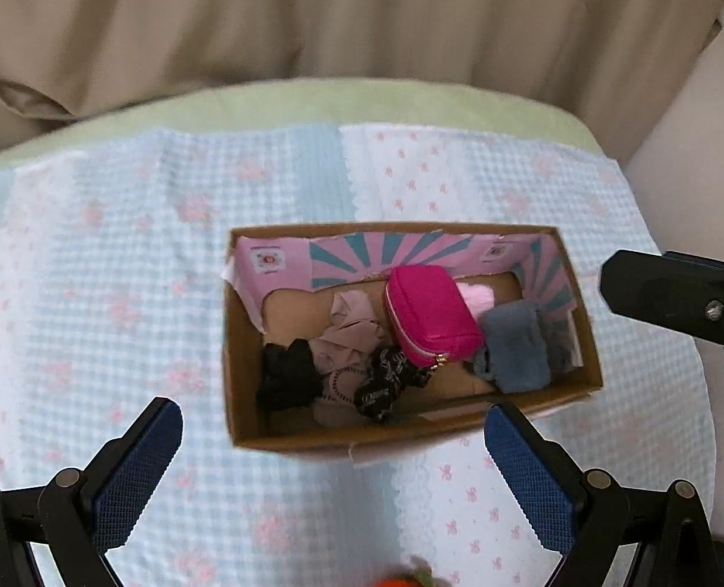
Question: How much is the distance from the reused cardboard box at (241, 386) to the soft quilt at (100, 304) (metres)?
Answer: 0.232 m

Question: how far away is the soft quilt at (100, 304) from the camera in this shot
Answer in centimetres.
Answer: The camera is 33.7 cm from the soft quilt at (100, 304).

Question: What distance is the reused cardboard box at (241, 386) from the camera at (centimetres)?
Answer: It's about 25.6 cm away.

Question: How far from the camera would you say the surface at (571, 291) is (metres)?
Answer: 0.310 m.

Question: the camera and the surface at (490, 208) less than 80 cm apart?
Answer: Yes

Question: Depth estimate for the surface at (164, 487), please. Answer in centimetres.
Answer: Roughly 27.7 cm.

